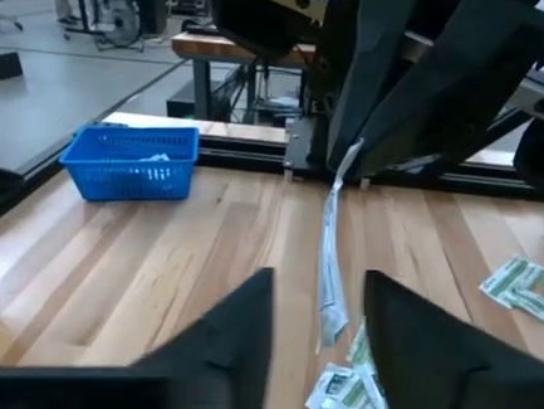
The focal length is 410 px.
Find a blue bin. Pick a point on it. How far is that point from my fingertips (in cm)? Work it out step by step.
Where the fingertips would meet: pixel (324, 294), depth ≈ 11.0 cm
Blue bin: pixel (117, 146), depth ≈ 56.3 cm
Ahead = object depth − fingertip depth = 56.3 − 11.0 = 45.3 cm
Right of the fingertips ≈ -24.5 cm
Down from the fingertips ≈ -12.5 cm
Straight-line distance = √(ahead² + right² + down²) = √(45.3² + (-24.5)² + (-12.5)²) = 53.0 cm
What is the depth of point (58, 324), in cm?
33.2
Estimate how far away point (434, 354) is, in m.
0.07
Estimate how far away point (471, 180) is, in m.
0.57
